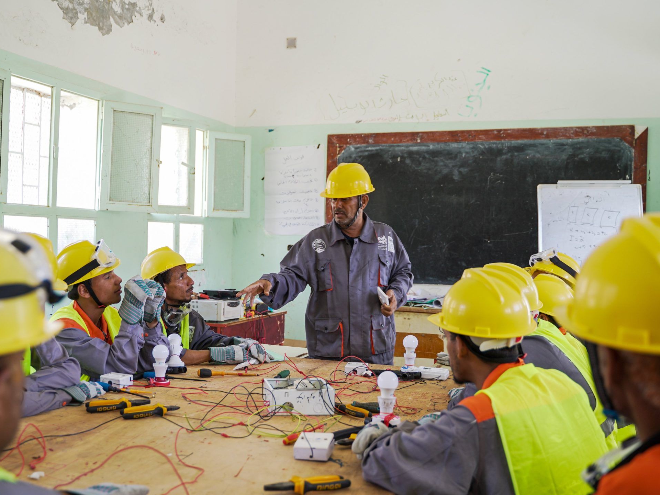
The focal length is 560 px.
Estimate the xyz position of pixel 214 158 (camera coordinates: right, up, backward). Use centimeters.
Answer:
(-134, 103, -635)

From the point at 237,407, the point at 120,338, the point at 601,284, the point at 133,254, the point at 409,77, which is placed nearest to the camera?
the point at 601,284

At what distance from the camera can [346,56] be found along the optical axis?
6.58 meters

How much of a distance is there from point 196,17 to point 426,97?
274 cm

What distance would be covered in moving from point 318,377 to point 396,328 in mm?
2943

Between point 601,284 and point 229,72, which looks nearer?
point 601,284

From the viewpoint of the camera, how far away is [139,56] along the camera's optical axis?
5334 mm

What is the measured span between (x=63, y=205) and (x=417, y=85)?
3.98m

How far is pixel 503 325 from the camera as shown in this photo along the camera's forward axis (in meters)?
1.81

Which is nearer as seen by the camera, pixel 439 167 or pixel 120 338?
pixel 120 338

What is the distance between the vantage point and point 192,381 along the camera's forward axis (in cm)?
278

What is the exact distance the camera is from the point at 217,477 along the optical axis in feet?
5.24

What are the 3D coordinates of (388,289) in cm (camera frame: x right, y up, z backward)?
(39, -29, -384)

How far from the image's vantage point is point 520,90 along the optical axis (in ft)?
20.0

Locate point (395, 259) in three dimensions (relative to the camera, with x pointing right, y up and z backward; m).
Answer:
(0.46, -0.09, -4.00)

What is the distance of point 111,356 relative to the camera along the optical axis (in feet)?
8.94

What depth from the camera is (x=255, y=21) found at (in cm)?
687

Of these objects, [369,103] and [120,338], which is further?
[369,103]

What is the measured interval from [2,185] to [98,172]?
1.07m

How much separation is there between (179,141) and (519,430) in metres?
5.11

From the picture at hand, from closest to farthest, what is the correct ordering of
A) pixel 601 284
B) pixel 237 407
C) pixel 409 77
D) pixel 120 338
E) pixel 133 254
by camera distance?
1. pixel 601 284
2. pixel 237 407
3. pixel 120 338
4. pixel 133 254
5. pixel 409 77

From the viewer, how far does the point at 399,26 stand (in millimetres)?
6396

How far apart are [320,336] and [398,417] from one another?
5.50ft
